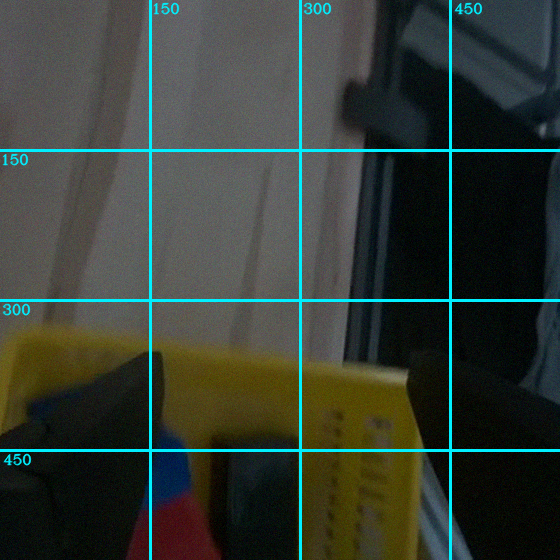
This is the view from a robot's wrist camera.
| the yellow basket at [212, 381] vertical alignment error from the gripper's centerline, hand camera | Down: 55 mm |
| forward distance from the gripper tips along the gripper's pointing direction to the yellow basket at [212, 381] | 88 mm |
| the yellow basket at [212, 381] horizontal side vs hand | Left |
